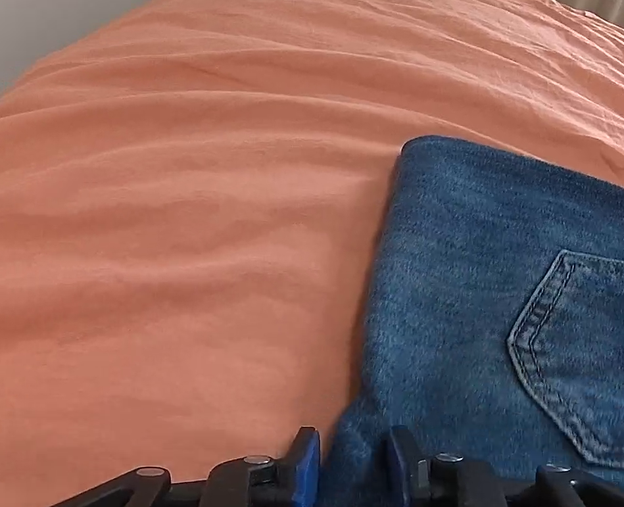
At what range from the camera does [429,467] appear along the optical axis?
0.330 feet

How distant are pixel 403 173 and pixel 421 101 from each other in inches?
4.10

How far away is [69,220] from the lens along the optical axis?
235mm

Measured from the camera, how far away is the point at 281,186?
0.875 feet

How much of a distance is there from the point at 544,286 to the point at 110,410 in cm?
19.7

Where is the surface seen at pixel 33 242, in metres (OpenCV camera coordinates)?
(-0.142, -0.010, 0.223)

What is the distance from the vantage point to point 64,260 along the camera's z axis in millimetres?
217

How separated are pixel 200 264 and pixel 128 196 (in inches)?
2.56

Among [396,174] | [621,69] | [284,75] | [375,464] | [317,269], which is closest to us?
[375,464]

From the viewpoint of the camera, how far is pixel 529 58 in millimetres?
486

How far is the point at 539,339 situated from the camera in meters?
0.191

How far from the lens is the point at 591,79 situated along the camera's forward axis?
1.571 feet

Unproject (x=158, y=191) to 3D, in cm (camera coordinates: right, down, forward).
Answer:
(-8.2, -3.5, 25.5)

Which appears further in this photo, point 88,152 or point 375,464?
point 88,152

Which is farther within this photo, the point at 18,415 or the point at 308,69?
the point at 308,69

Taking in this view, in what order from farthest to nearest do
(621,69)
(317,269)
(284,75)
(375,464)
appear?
(621,69) → (284,75) → (317,269) → (375,464)

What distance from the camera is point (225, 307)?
0.685 ft

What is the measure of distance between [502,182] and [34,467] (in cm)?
27.3

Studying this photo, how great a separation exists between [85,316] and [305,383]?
0.330 feet

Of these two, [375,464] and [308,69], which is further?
[308,69]

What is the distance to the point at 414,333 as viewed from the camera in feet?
0.633

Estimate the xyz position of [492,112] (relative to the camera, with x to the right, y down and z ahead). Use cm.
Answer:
(13.7, -11.3, 35.5)

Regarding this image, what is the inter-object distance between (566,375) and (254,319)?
0.133 m
